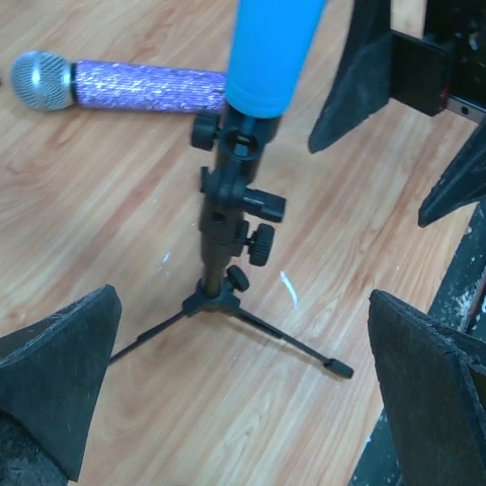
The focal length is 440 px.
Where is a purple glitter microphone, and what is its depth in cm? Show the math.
Position in the image: (56, 83)
Opposite edges: (115, 110), (120, 62)
Size in the image = √((120 − 115)² + (110 − 62)²) = 48 px
True size ≈ 4.1 cm
Distance from the camera = focal length × true size ÷ size in the image = 440 × 4.1 ÷ 48 = 37.6 cm
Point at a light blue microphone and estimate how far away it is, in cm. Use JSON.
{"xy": [273, 22], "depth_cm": 16.5}
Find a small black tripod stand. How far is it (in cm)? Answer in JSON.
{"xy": [244, 134], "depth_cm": 19.4}
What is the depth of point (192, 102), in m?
0.399
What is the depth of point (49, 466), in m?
0.097
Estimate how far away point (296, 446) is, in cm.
32.4
